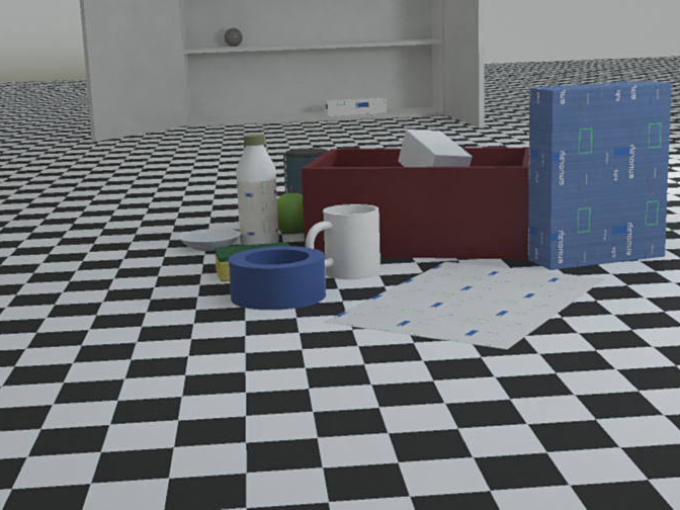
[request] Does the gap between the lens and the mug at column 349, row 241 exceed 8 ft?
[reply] No.
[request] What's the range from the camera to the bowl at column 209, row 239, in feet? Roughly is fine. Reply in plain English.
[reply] It's 5 ft away.
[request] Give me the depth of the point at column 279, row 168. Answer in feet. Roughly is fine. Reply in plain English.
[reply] Somewhere near 7 ft.
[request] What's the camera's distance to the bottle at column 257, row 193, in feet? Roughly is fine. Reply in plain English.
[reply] It's 5 ft away.
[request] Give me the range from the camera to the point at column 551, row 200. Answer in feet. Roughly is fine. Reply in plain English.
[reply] About 4 ft.
